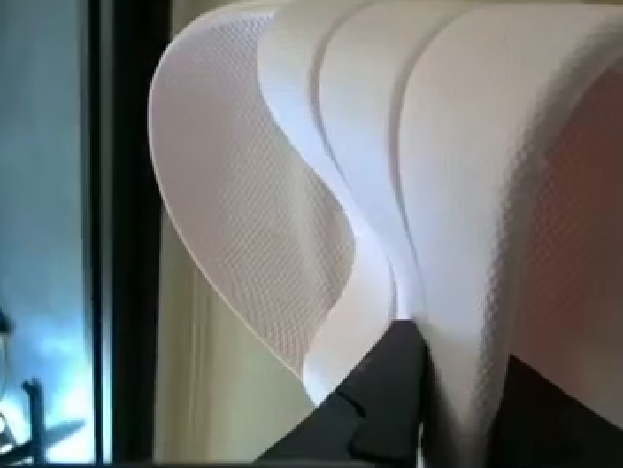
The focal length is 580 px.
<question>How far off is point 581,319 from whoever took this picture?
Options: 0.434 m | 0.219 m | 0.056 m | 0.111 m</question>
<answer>0.111 m</answer>
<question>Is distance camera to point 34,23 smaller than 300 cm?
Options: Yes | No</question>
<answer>Yes</answer>
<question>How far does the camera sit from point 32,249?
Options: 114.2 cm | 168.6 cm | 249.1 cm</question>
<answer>249.1 cm</answer>
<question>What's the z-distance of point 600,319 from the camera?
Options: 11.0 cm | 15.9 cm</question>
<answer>11.0 cm</answer>
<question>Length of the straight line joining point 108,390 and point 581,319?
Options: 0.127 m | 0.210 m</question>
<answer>0.210 m</answer>
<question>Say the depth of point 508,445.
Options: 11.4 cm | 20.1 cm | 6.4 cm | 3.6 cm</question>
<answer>6.4 cm</answer>
